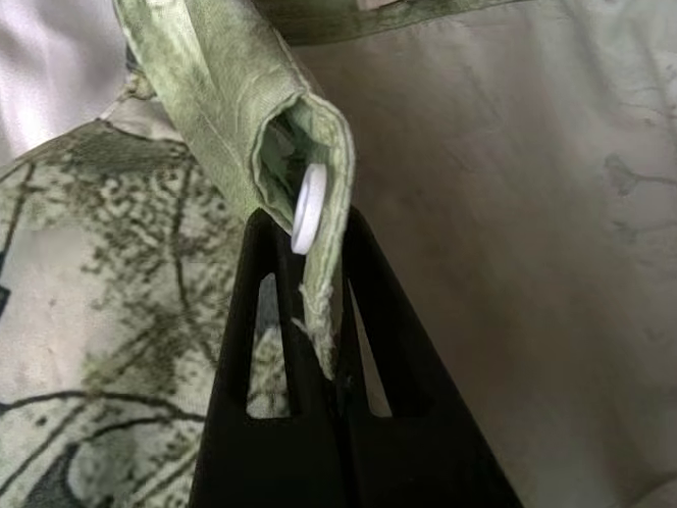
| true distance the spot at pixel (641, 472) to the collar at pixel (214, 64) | 14 cm |
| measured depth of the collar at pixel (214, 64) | 13 cm |
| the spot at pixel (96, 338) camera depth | 12 cm |
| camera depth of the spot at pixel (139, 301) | 13 cm |
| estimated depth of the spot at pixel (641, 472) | 17 cm |
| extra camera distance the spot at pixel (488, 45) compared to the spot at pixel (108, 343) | 8 cm |
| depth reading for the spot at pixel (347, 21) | 19 cm |
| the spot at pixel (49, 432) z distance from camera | 11 cm |
